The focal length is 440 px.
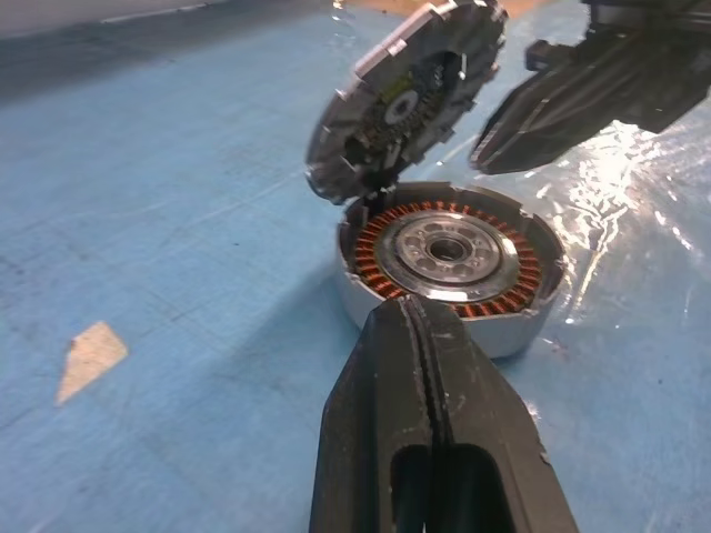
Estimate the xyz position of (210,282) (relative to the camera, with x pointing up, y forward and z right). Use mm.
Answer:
(-5, 202, -68)

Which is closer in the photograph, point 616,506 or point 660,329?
point 616,506

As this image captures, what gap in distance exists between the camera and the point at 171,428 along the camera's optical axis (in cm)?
14.9

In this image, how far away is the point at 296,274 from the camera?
20.7cm

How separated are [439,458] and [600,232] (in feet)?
0.72

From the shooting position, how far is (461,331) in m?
0.08

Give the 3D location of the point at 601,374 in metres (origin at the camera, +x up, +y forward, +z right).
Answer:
(-0.040, 0.167, 0.094)

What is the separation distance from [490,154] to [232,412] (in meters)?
0.13

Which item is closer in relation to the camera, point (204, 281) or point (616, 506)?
point (616, 506)

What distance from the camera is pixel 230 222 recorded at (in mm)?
237

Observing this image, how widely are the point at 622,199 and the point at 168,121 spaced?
319 millimetres

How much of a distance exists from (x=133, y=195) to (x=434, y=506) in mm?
249

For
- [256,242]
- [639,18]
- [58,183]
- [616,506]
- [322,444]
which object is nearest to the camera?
[322,444]

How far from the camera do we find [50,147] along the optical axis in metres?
0.30

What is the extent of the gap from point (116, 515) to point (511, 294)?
0.490ft

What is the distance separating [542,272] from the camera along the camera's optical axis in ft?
0.57

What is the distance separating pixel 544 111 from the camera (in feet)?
0.51

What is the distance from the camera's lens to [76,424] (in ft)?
0.49

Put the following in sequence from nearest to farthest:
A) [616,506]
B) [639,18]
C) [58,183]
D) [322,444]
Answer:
1. [322,444]
2. [616,506]
3. [639,18]
4. [58,183]

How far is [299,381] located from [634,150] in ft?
0.96

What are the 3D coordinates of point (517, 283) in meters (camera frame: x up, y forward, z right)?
(-0.005, 0.169, 0.062)

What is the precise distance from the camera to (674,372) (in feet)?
0.55

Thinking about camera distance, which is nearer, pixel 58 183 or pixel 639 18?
pixel 639 18
